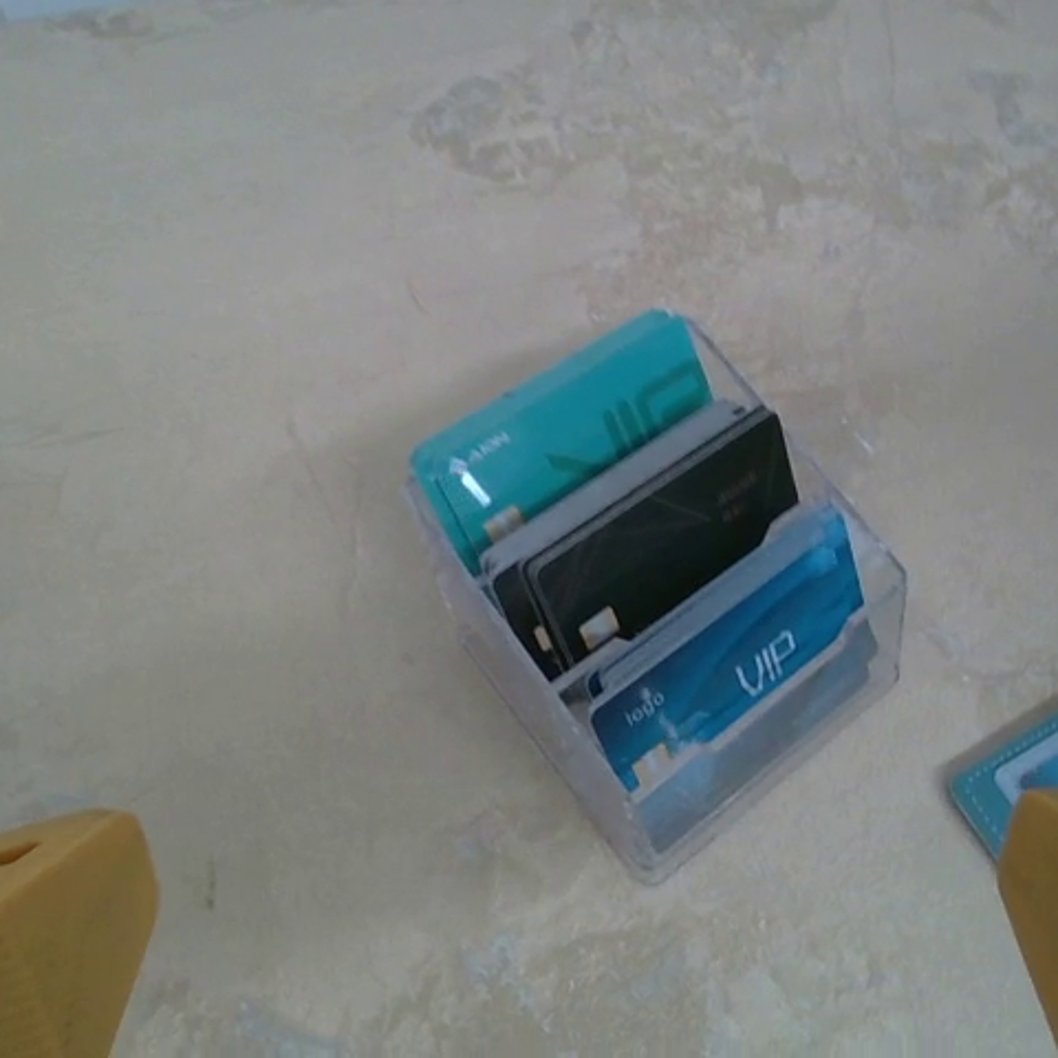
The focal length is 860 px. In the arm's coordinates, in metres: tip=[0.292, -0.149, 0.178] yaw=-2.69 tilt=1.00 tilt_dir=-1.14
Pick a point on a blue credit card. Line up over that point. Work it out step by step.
Blue credit card: pixel (724, 671)
Going straight down, the gripper lands at: (543, 956)
Error right in the picture: about 0.047 m
Error up in the picture: about 0.066 m
Picture right, in the arm's axes = (cos(yaw), sin(yaw)) = (cos(-2.69), sin(-2.69)) = (-0.900, -0.436)
Picture up, in the arm's axes = (-sin(yaw), cos(yaw)) = (0.436, -0.900)
Move = error right * picture right + error up * picture up = 0.047 * (-0.900, -0.436) + 0.066 * (0.436, -0.900) = (-0.014, -0.080) m
Target = tip + move = (0.292, -0.149) + (-0.014, -0.080) = (0.278, -0.229) m
Distance to move = sqrt((-0.014)^2 + (-0.080)^2) = 0.081 m
Lined up before the move (within 0.02 m)? 0.081 >= 0.02, so no
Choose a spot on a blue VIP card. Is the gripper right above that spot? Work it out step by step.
Blue VIP card: pixel (497, 468)
Going straight down, the gripper lands at: (543, 956)
Error right in the picture: about -0.016 m
Error up in the picture: about 0.113 m
Picture right, in the arm's axes = (cos(yaw), sin(yaw)) = (cos(-2.69), sin(-2.69)) = (-0.900, -0.436)
Picture up, in the arm's axes = (-sin(yaw), cos(yaw)) = (0.436, -0.900)
Move = error right * picture right + error up * picture up = -0.016 * (-0.900, -0.436) + 0.113 * (0.436, -0.900) = (0.064, -0.095) m
Target = tip + move = (0.292, -0.149) + (0.064, -0.095) = (0.356, -0.244) m
Distance to move = sqrt(0.064^2 + (-0.095)^2) = 0.115 m
Lined up (within 0.02 m)? 0.115 >= 0.02, so no
